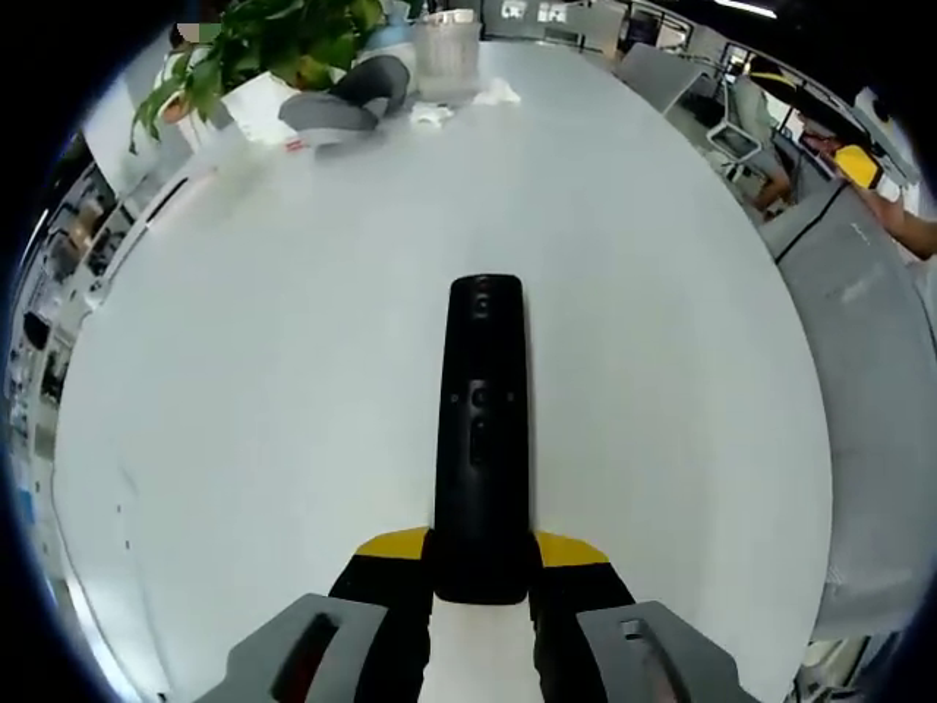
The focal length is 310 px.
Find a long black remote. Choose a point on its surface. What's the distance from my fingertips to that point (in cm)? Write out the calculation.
Where the fingertips would meet: pixel (478, 497), depth ≈ 12.4 cm
Long black remote: pixel (479, 542), depth ≈ 9.7 cm
Ahead = object depth - fingertip depth = 9.7 - 12.4 = -2.7 cm
Right of the fingertips ≈ 0.1 cm
Down from the fingertips ≈ 0.7 cm
Distance = √(ahead² + right² + down²) = √((-2.7)² + 0.1² + 0.7²) = 2.8 cm
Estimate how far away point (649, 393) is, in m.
0.14
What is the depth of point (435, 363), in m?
0.15
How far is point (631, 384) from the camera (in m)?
0.15
